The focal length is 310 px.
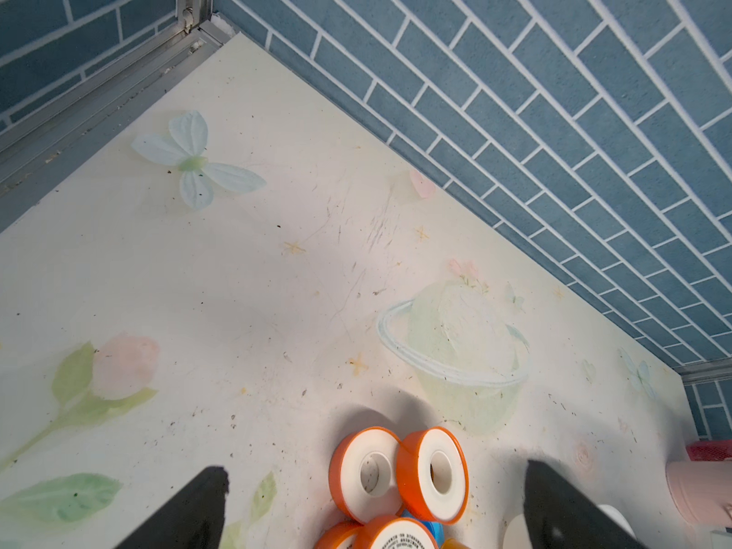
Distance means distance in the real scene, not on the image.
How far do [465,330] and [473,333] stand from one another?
16 mm

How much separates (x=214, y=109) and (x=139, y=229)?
16.8 cm

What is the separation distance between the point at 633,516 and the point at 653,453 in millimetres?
159

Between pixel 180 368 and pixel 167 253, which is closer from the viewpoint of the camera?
pixel 180 368

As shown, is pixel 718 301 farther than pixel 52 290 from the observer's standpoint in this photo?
Yes

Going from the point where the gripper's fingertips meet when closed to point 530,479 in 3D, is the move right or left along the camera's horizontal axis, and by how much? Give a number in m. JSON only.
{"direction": "right", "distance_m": 0.045}

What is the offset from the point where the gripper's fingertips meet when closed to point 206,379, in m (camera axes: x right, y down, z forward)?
(-0.132, 0.024, 0.157)

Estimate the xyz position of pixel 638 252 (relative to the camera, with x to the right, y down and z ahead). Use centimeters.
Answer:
(49.6, -3.7, 54.9)

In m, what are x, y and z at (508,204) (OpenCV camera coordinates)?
(0.254, -0.115, 0.551)

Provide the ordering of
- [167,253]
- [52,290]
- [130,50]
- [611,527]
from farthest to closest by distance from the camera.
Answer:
[130,50] → [167,253] → [52,290] → [611,527]

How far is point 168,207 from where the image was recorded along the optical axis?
0.294 m

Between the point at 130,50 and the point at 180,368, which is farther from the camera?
the point at 130,50

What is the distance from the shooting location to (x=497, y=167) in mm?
508

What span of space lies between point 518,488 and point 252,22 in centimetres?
67.8

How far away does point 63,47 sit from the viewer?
324mm

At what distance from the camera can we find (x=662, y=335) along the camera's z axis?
27.22 inches

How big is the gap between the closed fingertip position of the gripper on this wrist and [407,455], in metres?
0.205

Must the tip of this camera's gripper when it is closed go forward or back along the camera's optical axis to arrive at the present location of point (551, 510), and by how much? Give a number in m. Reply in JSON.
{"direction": "back", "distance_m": 0.020}

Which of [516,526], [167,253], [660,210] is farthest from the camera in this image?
[660,210]

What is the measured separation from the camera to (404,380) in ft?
1.106

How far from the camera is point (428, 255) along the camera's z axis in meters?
0.441

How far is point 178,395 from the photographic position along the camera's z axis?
23.6 cm

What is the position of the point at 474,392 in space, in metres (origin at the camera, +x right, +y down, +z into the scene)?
(0.138, 0.141, 0.379)

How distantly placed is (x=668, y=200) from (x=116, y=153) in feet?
2.330

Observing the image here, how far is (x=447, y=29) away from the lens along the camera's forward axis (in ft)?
1.325

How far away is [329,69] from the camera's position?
0.476 metres

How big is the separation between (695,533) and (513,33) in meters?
0.812
